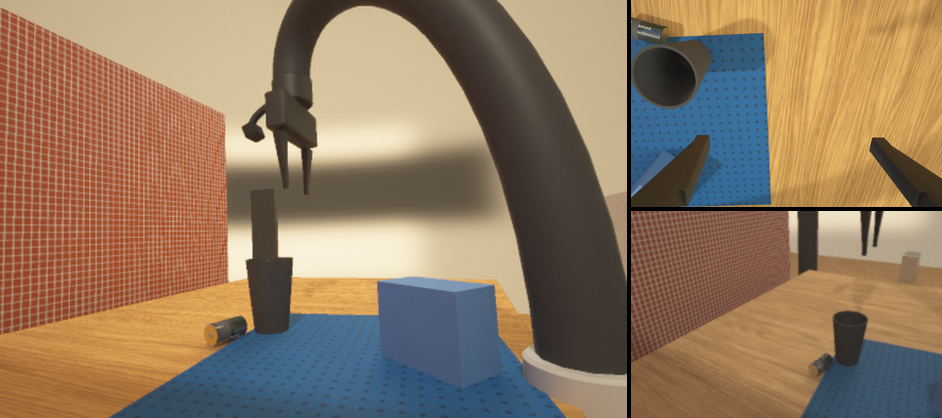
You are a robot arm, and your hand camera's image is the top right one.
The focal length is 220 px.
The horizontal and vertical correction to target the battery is 16.3 centimeters to the left and 4.4 centimeters up.
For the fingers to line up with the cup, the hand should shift 13.4 centimeters to the left.
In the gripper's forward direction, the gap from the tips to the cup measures 16.9 centimeters.
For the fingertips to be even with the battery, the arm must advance 18.1 centimeters.
